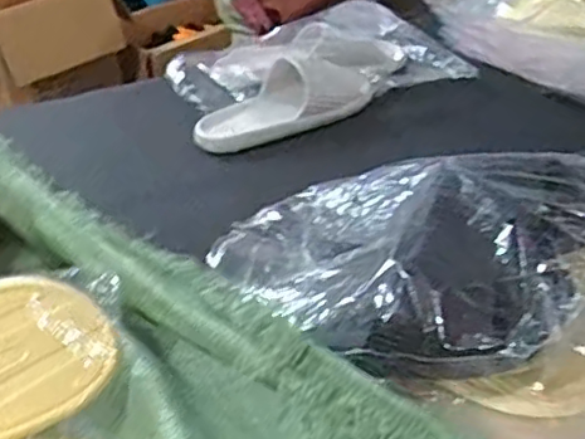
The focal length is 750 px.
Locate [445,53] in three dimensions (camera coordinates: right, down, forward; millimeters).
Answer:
(225, -243, 1164)

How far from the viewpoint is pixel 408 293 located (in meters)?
0.543

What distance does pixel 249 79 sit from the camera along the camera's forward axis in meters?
1.054

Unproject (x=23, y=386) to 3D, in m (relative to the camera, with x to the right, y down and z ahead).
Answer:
(-0.191, 0.119, 0.514)

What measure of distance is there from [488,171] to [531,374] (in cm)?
16.9

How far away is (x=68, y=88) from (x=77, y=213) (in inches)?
73.97

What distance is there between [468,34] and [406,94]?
18.7 cm

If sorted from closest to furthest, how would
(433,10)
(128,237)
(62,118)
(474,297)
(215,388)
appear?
(474,297) < (215,388) < (128,237) < (62,118) < (433,10)

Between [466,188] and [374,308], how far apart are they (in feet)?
0.430

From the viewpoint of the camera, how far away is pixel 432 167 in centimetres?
65.5

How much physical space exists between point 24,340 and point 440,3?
0.978m

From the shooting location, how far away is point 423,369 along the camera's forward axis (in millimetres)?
535

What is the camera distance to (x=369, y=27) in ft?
3.997

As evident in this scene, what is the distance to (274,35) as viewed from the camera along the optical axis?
1.161 metres

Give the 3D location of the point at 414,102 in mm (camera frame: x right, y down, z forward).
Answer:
(168, -160, 1080)

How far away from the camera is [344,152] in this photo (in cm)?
102.3

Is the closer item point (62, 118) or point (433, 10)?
point (62, 118)

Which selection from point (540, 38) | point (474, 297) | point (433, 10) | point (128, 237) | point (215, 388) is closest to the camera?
point (474, 297)

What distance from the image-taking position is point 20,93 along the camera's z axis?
2.335 meters

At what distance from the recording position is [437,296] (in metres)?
0.532

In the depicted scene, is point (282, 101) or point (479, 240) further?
point (282, 101)

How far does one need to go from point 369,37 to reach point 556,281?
723mm
